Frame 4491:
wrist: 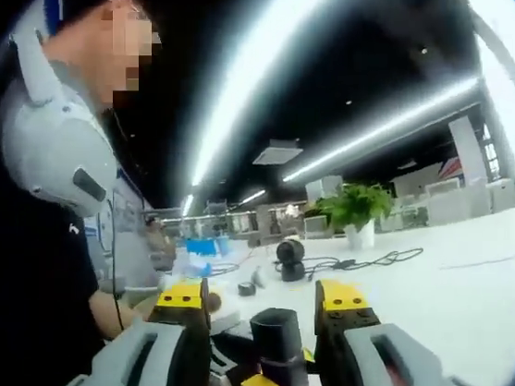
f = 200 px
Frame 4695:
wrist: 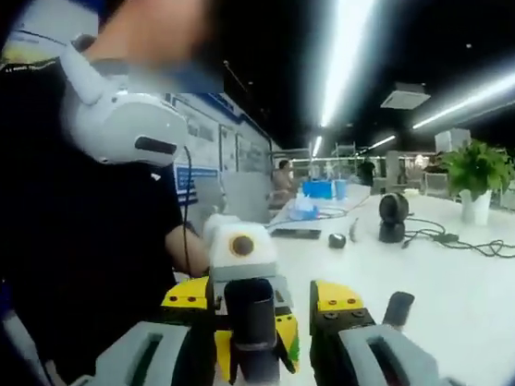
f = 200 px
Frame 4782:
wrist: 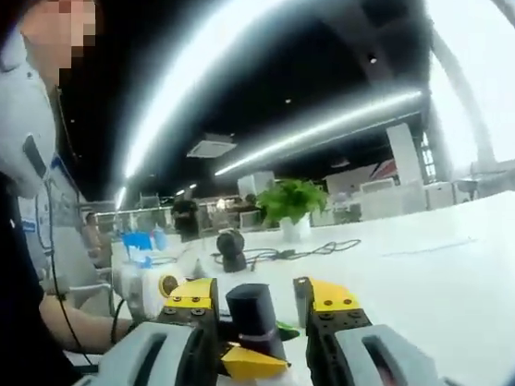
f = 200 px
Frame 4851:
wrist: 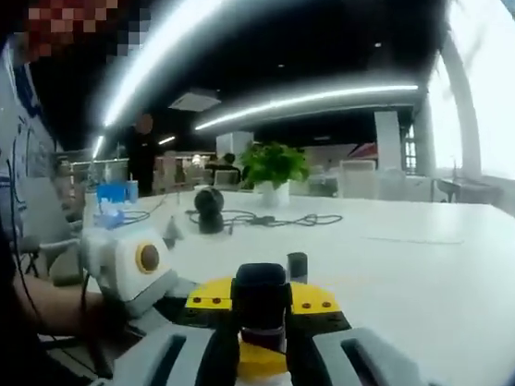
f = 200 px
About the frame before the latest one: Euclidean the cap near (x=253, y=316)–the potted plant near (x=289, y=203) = 0.79 m
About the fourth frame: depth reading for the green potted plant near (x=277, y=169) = 0.87 m
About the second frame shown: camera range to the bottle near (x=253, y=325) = 0.10 m
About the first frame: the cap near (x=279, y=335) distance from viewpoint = 0.11 m
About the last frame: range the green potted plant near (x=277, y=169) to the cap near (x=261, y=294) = 0.79 m
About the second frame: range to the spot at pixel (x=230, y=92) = 2.95 m
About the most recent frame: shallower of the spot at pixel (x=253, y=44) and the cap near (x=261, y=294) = the cap near (x=261, y=294)
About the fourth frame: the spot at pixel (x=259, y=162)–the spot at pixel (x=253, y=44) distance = 2.16 m
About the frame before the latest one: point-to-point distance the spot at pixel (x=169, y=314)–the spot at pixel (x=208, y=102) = 3.00 m
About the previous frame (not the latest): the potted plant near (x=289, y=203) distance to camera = 0.90 m
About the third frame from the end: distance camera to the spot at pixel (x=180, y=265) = 0.40 m
